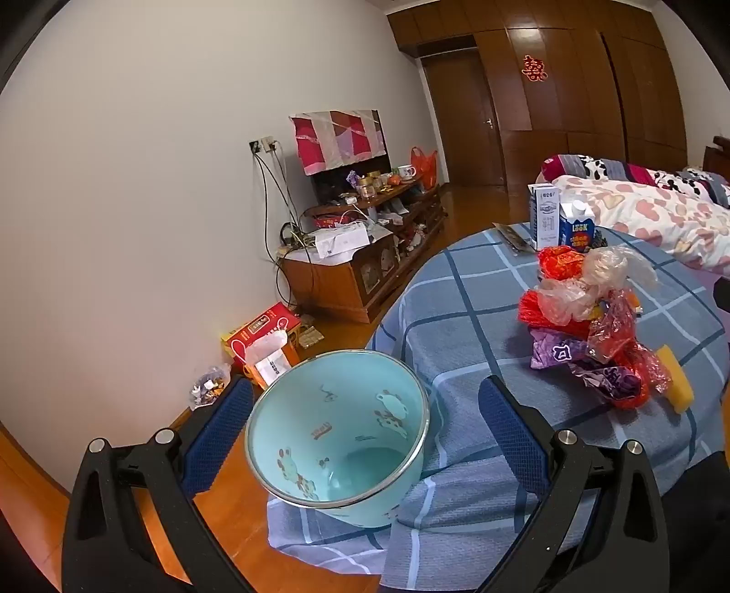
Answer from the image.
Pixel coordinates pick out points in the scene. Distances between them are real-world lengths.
A straight line from pixel (x=390, y=255) to pixel (x=160, y=272) would be 1.233 m long.
Ranking pixel (x=564, y=132) and pixel (x=510, y=185) by depth, the farther comes out as pixel (x=510, y=185).
Pixel (x=158, y=370) has a depth from the camera of 0.995 m.
Subtracting the depth of pixel (x=566, y=295) from that of pixel (x=400, y=350) gives 0.191 m.
The segment joining pixel (x=400, y=350) and pixel (x=564, y=132) has a length of 3.487 m.
Out of pixel (x=160, y=272) and pixel (x=390, y=255), the one further from the camera is pixel (x=390, y=255).
Pixel (x=566, y=295) and pixel (x=158, y=370) are 1.411 m apart.
